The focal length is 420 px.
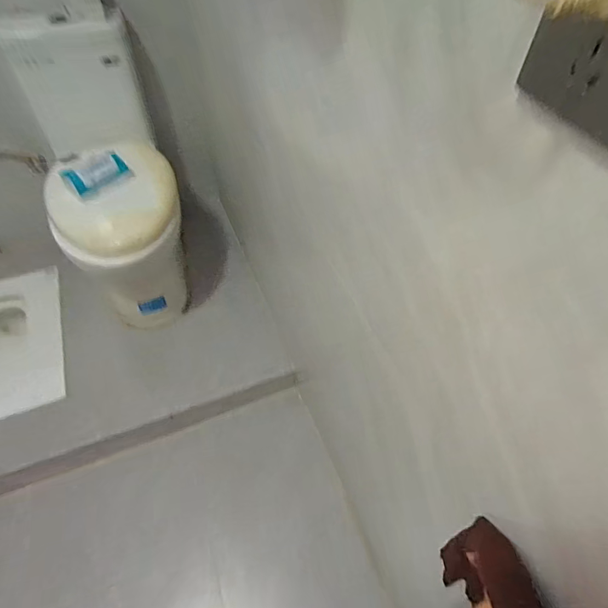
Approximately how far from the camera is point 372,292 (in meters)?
0.593

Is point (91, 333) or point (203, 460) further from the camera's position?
point (91, 333)

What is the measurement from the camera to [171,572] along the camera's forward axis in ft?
3.721

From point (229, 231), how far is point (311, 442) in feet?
3.214

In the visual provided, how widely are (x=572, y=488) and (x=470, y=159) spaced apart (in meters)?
0.280

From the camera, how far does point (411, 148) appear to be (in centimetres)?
40.4

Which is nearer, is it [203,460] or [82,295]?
[203,460]

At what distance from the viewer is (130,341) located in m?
1.402

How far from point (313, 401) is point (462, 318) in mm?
993

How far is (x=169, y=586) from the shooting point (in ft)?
3.664

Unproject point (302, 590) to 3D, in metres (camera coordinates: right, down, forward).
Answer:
(-0.004, 0.766, 1.126)

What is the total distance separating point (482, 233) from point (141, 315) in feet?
4.170

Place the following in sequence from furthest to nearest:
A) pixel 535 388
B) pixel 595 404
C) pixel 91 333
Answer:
pixel 91 333 → pixel 535 388 → pixel 595 404

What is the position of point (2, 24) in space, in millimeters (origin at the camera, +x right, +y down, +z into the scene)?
(-803, -745, 1121)

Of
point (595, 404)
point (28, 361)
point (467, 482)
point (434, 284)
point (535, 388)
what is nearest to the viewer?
point (595, 404)

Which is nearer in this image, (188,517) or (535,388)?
(535,388)

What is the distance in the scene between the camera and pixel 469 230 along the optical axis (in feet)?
1.197

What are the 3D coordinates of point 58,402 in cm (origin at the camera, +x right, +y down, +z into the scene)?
(-76.5, 30.8, 131.0)

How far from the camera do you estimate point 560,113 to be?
0.819 ft

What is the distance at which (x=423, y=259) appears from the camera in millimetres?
445

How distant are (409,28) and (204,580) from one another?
128.2 centimetres

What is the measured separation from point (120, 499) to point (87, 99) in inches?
46.28

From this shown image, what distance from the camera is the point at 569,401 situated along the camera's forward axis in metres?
0.314
